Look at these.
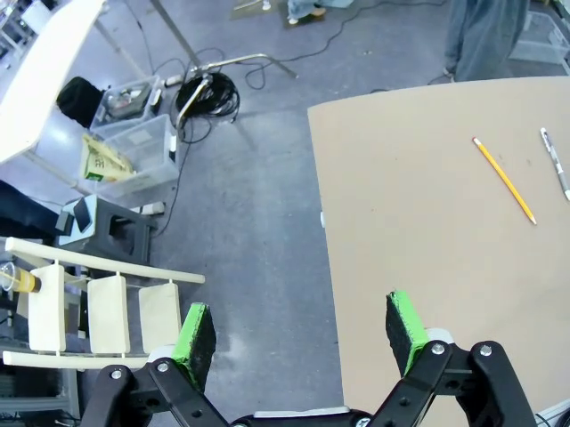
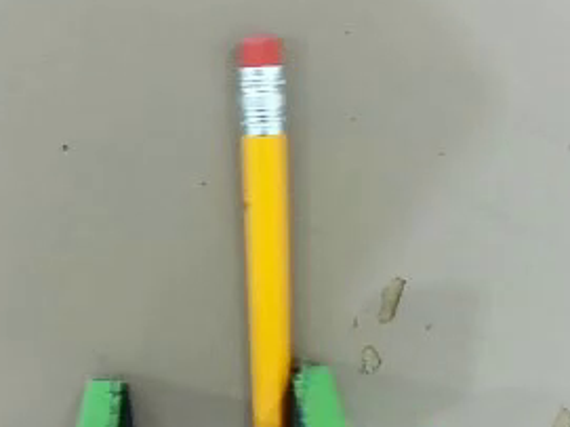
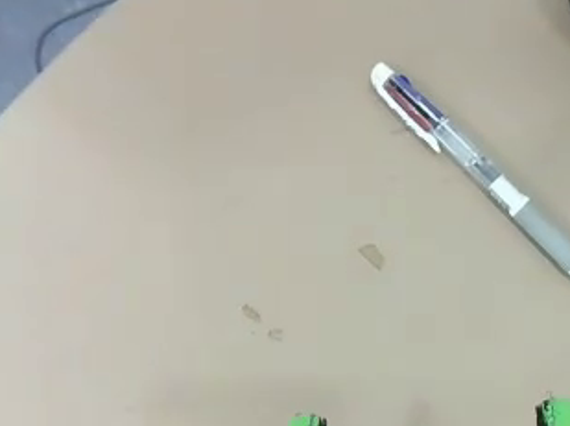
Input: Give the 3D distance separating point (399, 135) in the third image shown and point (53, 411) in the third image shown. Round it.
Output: About 0.2 meters
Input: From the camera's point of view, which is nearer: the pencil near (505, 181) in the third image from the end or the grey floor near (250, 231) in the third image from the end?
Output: The pencil
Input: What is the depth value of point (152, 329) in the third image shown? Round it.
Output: About 0.3 meters
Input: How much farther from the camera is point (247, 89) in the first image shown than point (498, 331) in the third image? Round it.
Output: 1.6 meters
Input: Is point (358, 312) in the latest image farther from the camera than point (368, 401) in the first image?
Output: No
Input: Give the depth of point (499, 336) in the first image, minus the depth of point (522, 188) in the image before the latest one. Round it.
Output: 0.2 meters
